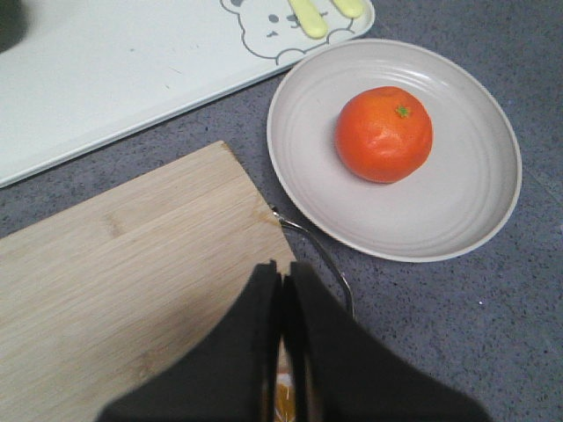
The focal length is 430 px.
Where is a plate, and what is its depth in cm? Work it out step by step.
Pixel: (436, 214)
Edge pixels: (278, 86), (509, 214)
Apparent size = √((509 - 278)² + (214 - 86)²) = 264 px
Real size ≈ 19.6 cm
Distance from the camera = focal length × real size / apparent size = 430 × 19.6 / 264 = 31.9 cm
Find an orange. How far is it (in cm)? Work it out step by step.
Pixel: (383, 125)
Edge pixels: (343, 161), (423, 108)
Apparent size = √((423 - 343)² + (161 - 108)²) = 96 px
Real size ≈ 6.8 cm
Distance from the camera = focal length × real size / apparent size = 430 × 6.8 / 96 = 30.5 cm
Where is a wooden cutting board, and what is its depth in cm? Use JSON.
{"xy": [116, 283], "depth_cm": 27.1}
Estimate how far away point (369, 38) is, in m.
0.416
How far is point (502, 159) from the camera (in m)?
0.348
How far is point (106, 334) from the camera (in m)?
0.258
